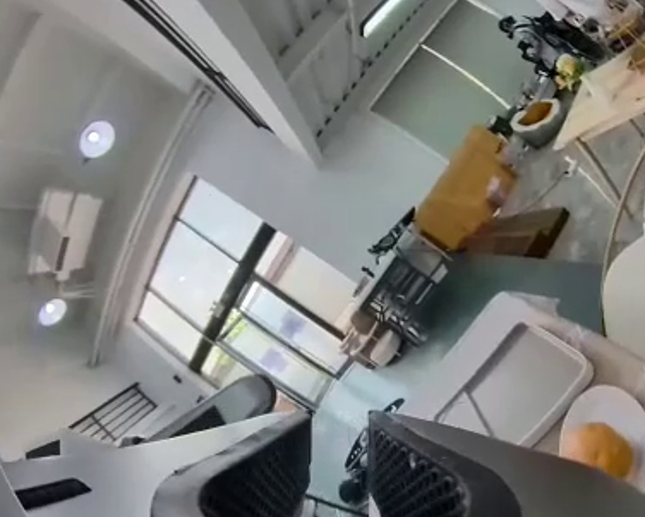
viewer distance to the spot at pixel (283, 133): 280 centimetres
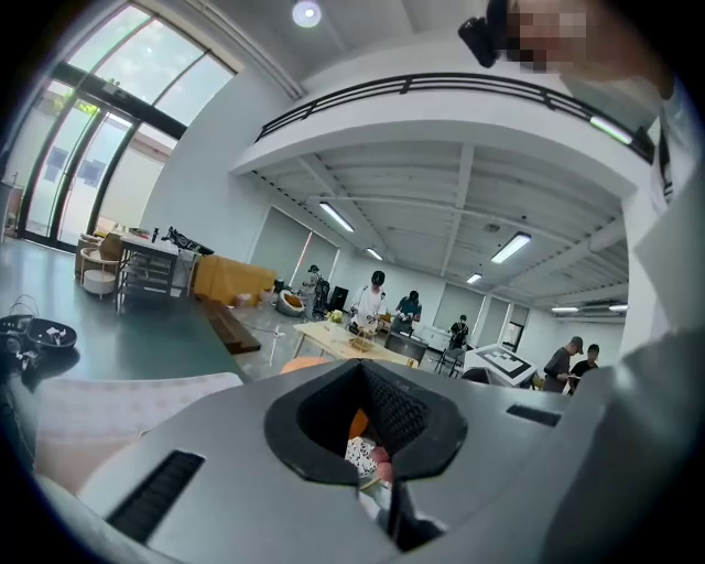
viewer distance to the spot at pixel (256, 279): 350 centimetres
